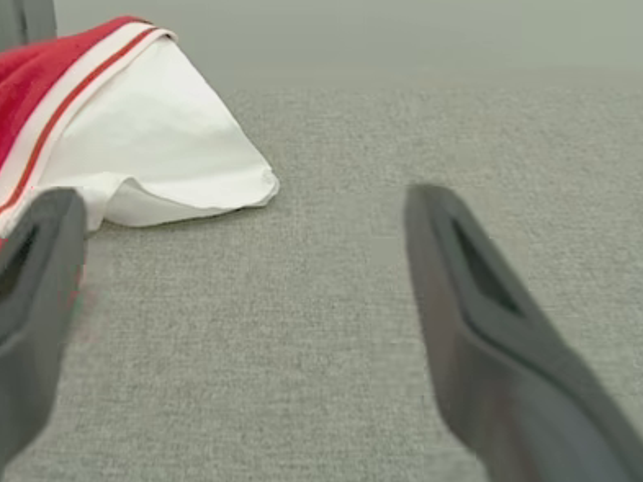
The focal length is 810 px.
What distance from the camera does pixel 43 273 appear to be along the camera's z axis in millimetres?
89

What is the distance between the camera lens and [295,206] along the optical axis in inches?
14.62

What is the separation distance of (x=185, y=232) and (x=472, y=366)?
27.1 centimetres

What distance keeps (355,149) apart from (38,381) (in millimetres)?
344

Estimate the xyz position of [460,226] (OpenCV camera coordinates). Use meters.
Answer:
(0.017, -0.002, 0.101)

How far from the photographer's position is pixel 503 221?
0.38 metres

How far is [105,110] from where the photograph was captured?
1.165 feet

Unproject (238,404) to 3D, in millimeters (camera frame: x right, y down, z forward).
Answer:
(-29, 55, 281)

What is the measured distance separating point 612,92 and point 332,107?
17.1cm

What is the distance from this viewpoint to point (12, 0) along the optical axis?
2.432ft

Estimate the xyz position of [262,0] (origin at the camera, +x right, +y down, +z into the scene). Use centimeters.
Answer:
(-5.6, -23.5, 76.7)

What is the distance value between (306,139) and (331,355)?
15.6 centimetres

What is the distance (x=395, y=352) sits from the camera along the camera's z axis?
30.6 cm

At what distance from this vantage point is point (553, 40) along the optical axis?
82.5 cm

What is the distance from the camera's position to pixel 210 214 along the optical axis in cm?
35.2

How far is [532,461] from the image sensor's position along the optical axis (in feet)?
0.25

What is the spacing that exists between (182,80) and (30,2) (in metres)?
0.46
